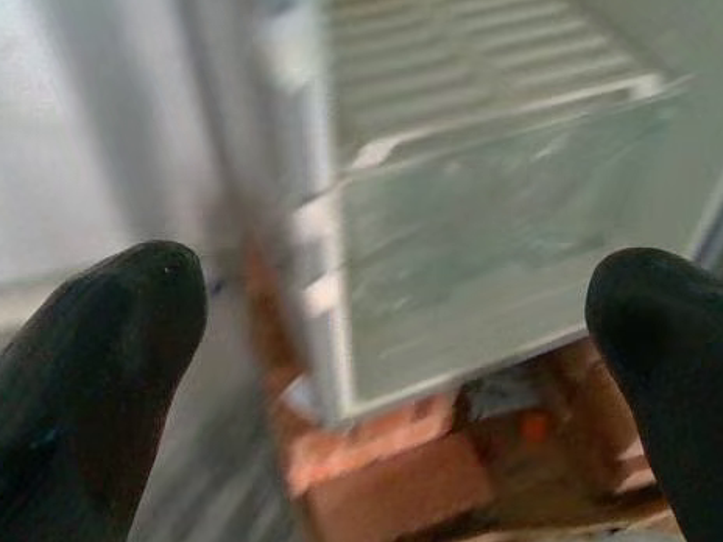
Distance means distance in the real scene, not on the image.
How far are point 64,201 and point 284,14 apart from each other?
0.673 metres

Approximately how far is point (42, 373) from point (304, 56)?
27.1 centimetres

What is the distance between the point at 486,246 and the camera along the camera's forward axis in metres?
0.671

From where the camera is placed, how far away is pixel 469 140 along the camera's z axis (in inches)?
20.28

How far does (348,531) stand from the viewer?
72.3cm

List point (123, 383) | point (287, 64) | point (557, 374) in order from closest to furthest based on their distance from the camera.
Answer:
point (123, 383), point (287, 64), point (557, 374)

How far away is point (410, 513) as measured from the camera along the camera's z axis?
2.411ft

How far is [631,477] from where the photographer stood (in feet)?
2.321

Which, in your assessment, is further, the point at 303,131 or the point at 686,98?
the point at 686,98

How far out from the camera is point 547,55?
1.865 feet

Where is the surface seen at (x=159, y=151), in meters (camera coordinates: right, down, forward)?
(-0.272, -0.161, 0.837)

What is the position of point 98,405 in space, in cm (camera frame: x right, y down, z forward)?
(-2.8, 1.4, 6.8)

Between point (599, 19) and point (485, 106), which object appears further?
point (599, 19)

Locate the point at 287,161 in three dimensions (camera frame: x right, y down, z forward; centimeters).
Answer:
(-4.3, -6.3, 36.0)

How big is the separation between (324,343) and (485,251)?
247 millimetres

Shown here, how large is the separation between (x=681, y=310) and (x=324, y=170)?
310 mm

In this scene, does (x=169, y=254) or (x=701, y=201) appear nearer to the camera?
(x=169, y=254)

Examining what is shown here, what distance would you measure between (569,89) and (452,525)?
0.497 m

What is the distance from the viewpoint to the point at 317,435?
0.672m

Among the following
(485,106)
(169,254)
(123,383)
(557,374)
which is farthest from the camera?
(557,374)

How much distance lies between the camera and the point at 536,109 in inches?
20.56

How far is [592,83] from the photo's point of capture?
541 millimetres

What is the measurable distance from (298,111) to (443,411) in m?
0.493
